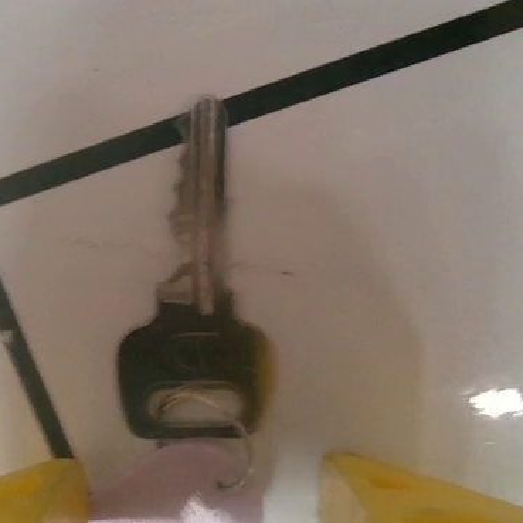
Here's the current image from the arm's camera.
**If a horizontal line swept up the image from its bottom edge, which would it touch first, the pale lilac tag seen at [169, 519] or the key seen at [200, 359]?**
the pale lilac tag

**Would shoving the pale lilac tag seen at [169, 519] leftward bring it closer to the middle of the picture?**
no

